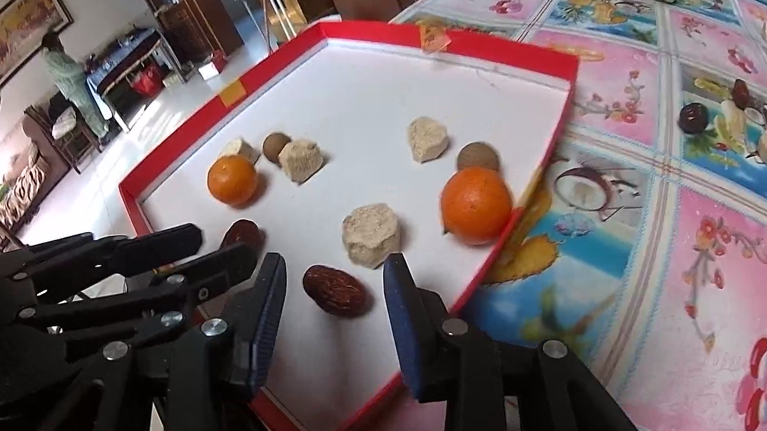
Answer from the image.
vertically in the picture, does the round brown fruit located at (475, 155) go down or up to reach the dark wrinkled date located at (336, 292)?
down
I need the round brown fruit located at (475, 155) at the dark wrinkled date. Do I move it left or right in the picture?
left
